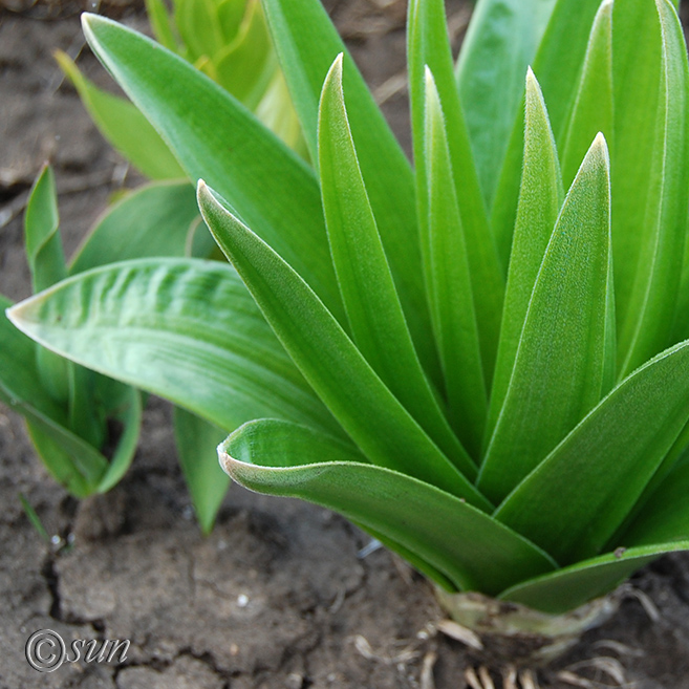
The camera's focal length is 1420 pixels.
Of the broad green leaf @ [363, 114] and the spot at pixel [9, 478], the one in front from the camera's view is the broad green leaf @ [363, 114].
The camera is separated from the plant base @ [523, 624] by 19.0 in.
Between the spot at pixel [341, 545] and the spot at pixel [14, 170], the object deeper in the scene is the spot at pixel [14, 170].
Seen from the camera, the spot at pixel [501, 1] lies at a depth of 19.9 in.
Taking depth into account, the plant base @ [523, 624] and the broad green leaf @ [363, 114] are 7.1 in apart.
